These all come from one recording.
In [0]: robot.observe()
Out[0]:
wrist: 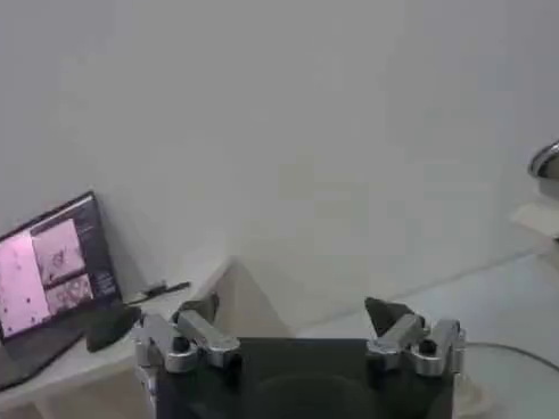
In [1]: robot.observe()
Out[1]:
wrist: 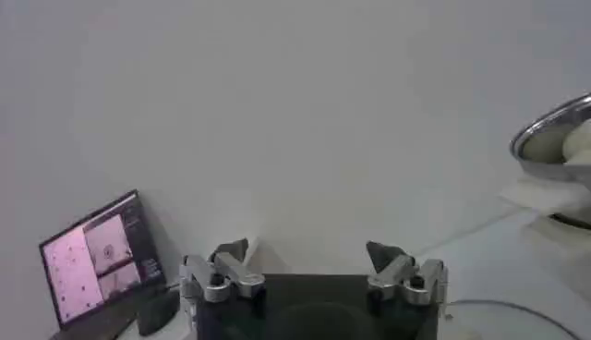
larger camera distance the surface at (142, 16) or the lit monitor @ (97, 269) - the lit monitor @ (97, 269)
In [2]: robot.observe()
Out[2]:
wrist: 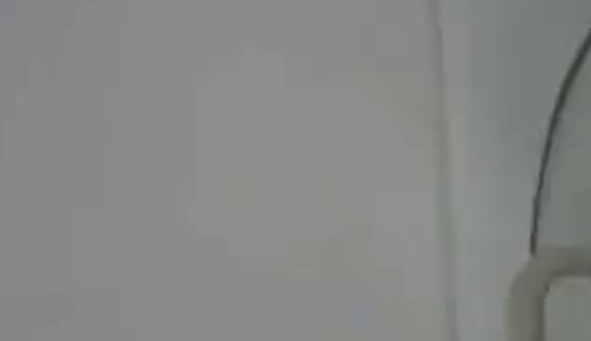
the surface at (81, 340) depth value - 524 millimetres
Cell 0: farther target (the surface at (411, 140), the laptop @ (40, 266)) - the laptop @ (40, 266)
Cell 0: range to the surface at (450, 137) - 658 millimetres
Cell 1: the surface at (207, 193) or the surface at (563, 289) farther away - the surface at (207, 193)
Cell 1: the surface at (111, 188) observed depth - 834 millimetres
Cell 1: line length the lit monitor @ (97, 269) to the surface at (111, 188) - 222 millimetres
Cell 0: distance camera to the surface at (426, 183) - 687 millimetres
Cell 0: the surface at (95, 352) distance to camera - 549 millimetres
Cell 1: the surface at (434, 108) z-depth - 635 millimetres
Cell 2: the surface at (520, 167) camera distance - 362 millimetres
